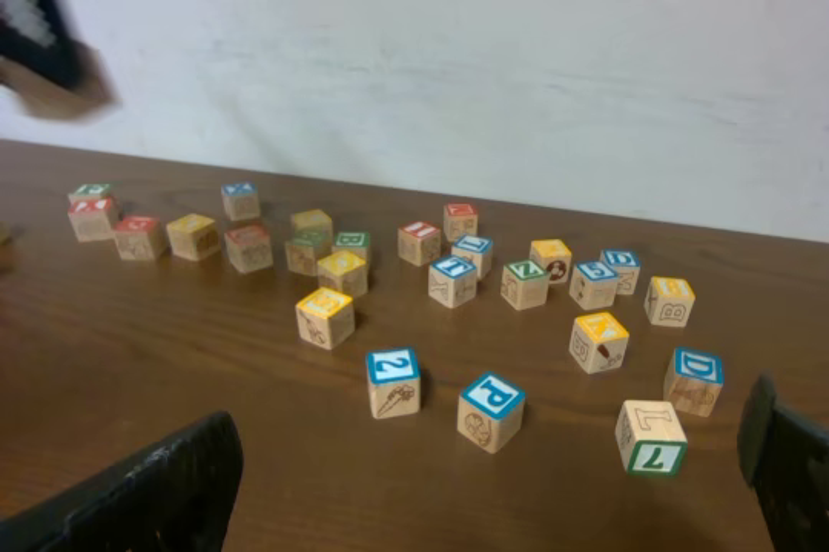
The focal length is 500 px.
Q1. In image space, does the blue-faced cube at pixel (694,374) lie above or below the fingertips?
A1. The blue-faced cube at pixel (694,374) appears above the fingertips in the 2D image.

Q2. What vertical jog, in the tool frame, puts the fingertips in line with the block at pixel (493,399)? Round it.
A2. Go 5 inches down.

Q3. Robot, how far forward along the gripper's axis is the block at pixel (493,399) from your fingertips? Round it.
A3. The block at pixel (493,399): 6 inches.

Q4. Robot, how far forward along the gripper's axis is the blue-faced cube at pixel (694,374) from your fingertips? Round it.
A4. The blue-faced cube at pixel (694,374): 8 inches.

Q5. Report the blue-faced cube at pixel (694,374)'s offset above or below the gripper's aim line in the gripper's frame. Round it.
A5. It's 5 inches down in the gripper's frame.

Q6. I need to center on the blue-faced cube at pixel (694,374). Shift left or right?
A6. Right, judging by the image.

